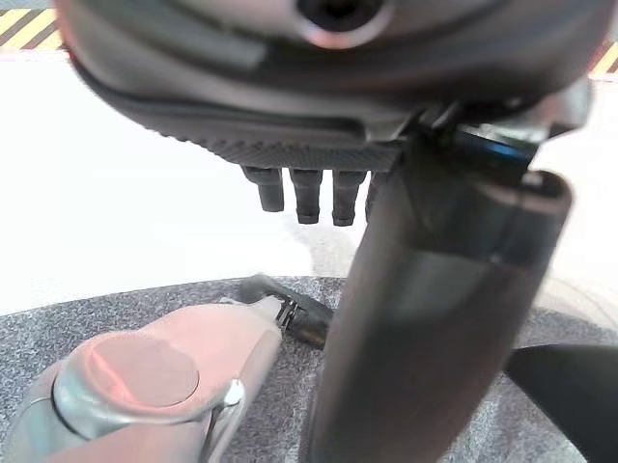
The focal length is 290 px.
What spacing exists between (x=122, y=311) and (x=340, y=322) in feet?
1.736

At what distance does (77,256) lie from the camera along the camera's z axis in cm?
47.9

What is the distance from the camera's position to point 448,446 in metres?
0.075

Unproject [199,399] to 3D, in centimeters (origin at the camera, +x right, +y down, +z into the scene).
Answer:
(-7.3, 9.3, 17.4)

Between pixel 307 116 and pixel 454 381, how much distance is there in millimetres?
64

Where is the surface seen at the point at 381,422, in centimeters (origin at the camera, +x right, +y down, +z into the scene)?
(1.5, 4.4, 7.2)

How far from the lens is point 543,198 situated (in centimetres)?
5.0

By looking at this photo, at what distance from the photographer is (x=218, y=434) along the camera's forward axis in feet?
0.591

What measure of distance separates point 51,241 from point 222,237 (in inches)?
10.69

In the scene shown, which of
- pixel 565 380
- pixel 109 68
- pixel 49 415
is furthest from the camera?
pixel 565 380

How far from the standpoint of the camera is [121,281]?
48.2 cm

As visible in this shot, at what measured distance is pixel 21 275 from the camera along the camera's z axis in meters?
0.466

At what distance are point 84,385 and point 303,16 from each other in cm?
16.9

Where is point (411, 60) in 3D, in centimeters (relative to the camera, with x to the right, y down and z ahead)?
(1.4, -2.9, 4.6)

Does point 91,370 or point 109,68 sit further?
point 91,370

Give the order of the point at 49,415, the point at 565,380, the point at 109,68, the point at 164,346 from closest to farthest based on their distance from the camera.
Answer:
the point at 109,68
the point at 49,415
the point at 164,346
the point at 565,380

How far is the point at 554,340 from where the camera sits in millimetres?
552

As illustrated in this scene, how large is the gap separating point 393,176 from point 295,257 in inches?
17.93

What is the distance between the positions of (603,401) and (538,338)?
19.7 cm

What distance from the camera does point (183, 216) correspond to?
506 mm

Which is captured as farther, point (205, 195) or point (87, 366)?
point (205, 195)

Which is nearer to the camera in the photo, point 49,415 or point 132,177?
point 49,415

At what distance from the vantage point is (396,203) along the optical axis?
0.201ft
